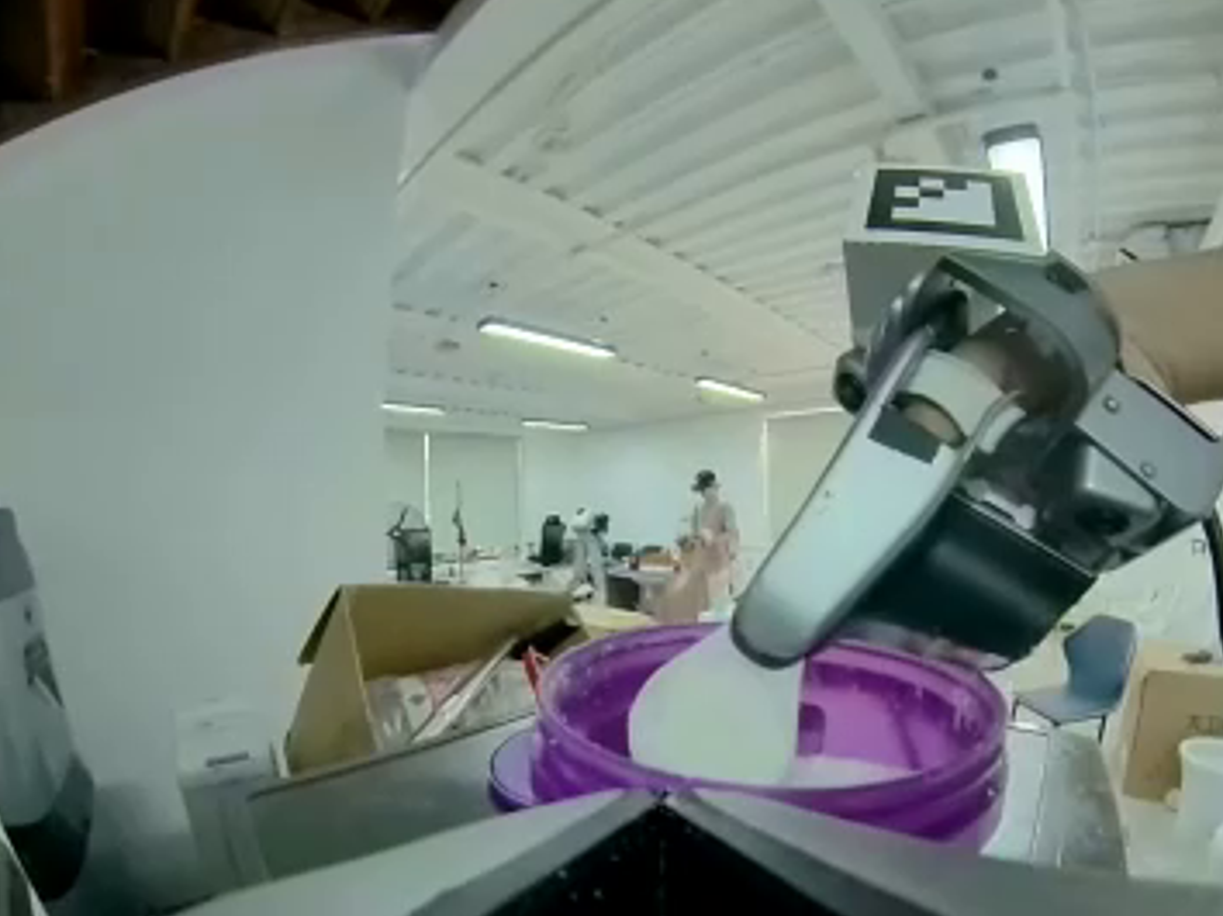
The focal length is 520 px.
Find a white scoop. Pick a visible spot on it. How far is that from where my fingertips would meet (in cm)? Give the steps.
Where the fingertips would meet: pixel (685, 774), depth ≈ 11.0 cm
White scoop: pixel (716, 699), depth ≈ 13.9 cm
Ahead = object depth − fingertip depth = 13.9 − 11.0 = 2.9 cm
Right of the fingertips ≈ 1.0 cm
Down from the fingertips ≈ -0.8 cm
Total distance = √(ahead² + right² + down²) = √(2.9² + 1.0² + (-0.8)²) = 3.2 cm
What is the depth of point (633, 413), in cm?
504.1
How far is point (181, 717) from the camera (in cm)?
74.1
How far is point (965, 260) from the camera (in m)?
0.128
